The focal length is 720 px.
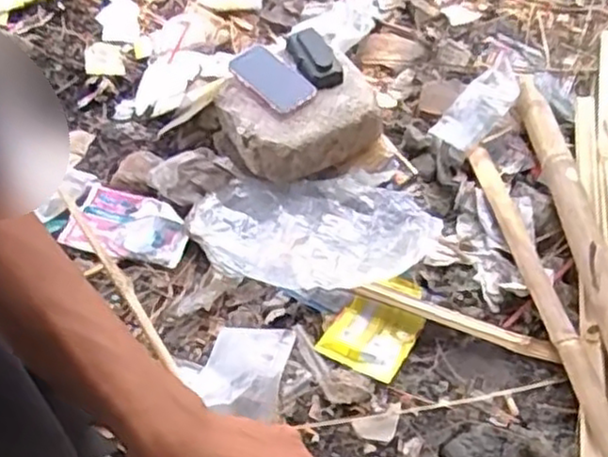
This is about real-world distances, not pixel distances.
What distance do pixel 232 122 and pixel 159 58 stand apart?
0.833 feet

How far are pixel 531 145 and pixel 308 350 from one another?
0.45 metres

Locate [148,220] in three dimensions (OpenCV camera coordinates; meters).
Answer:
(-0.212, -0.010, 0.989)

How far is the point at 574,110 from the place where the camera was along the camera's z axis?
1092 millimetres

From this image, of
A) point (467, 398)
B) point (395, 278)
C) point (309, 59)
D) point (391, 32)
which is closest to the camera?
point (467, 398)

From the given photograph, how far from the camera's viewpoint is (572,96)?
1114 mm

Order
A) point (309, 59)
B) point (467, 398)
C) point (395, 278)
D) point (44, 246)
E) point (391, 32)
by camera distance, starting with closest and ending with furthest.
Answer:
point (44, 246) < point (467, 398) < point (395, 278) < point (309, 59) < point (391, 32)

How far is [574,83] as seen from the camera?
1.14m

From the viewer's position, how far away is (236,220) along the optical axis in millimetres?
986

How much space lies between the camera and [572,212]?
3.059 feet

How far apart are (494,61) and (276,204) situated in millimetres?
427

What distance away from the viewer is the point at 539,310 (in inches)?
34.94

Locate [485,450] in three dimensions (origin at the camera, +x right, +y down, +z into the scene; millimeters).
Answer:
(200, 245, 774)

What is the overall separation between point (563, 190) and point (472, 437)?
360mm

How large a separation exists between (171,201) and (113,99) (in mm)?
269

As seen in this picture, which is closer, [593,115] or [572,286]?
[572,286]

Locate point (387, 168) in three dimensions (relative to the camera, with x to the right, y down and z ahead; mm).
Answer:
(120, -85, 1044)

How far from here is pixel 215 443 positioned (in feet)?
1.37

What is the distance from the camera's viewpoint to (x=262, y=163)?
3.268 feet

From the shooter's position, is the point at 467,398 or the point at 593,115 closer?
the point at 467,398

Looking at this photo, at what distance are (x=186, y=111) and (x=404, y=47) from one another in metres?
0.37

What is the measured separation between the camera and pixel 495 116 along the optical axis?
3.465 ft
